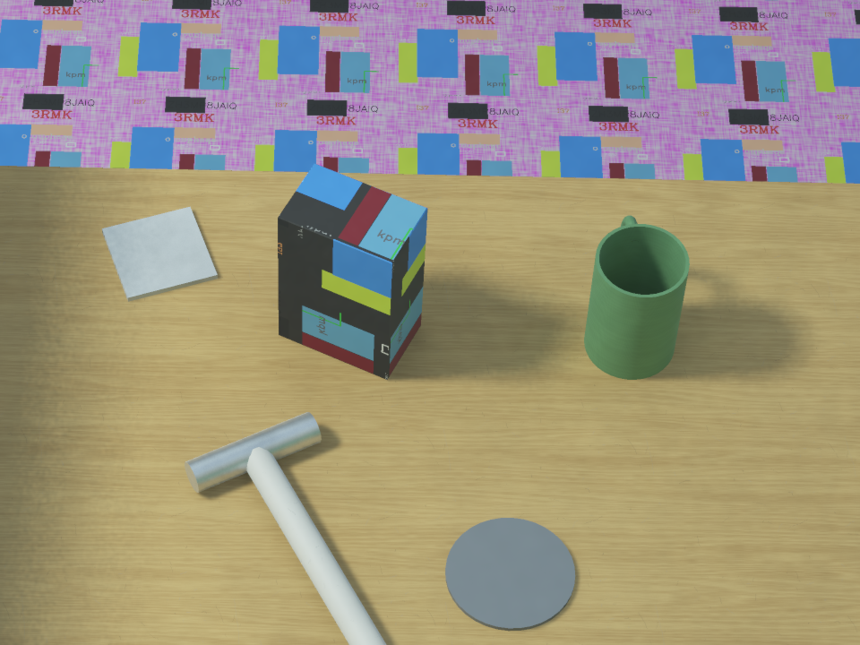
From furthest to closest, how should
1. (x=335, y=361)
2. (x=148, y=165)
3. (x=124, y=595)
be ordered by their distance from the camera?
(x=148, y=165)
(x=335, y=361)
(x=124, y=595)

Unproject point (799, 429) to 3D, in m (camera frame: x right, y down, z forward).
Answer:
(0.306, 0.089, 2.315)

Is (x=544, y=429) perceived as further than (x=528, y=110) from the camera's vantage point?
No

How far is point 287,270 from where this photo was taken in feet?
7.472

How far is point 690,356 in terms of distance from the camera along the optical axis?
2.357 meters

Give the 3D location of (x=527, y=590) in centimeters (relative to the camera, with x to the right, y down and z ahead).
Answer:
(7.7, 21.2, 220.6)

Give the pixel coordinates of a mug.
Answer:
(629, 319)

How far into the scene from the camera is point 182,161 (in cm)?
346.5

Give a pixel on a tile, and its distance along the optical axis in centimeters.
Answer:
(159, 253), 239.4 centimeters

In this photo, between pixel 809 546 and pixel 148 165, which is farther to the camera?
pixel 148 165

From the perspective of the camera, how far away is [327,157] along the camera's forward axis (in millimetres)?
3478

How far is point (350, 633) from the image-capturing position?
2156mm

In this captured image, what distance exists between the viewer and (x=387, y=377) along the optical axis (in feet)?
7.631

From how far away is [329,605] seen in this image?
2.176 metres

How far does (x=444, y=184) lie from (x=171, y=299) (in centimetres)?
26.9

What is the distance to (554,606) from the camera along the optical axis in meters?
2.198

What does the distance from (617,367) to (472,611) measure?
26.4 centimetres

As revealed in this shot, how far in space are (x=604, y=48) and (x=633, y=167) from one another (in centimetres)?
20.2

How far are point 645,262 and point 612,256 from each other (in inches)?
1.30
